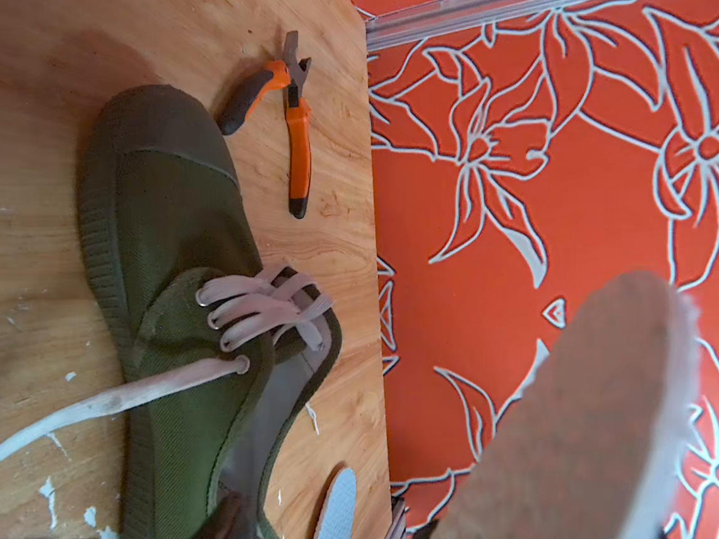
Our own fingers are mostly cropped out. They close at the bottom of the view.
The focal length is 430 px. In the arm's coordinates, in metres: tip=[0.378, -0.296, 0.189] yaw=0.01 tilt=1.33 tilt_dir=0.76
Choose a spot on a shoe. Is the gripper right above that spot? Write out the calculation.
Shoe: at (174, 245)
Spot straight below the gripper: (368, 511)
Gap right in the image ≈ 0.054 m, after correcting for the viewing angle (in raw pixels, the point is left of the landing spot)
Gap up in the image ≈ 0.088 m
Image right, in the arm's axes = (cos(yaw), sin(yaw)) = (cos(0.01), sin(0.01)) = (1.000, 0.010)
Image up, in the arm's axes = (-sin(yaw), cos(yaw)) = (-0.010, 1.000)
Move = gap right × image right + gap up × image up = 0.054 × (1.000, 0.010) + 0.088 × (-0.010, 1.000) = (0.053, 0.089) m
Goal = tip + move = (0.378, -0.296) + (0.053, 0.089) = (0.431, -0.207) m
Distance to move = √(0.053² + 0.089²) = 0.104 m
Lined up (within 0.02 m)? 0.104 ≥ 0.02, so no
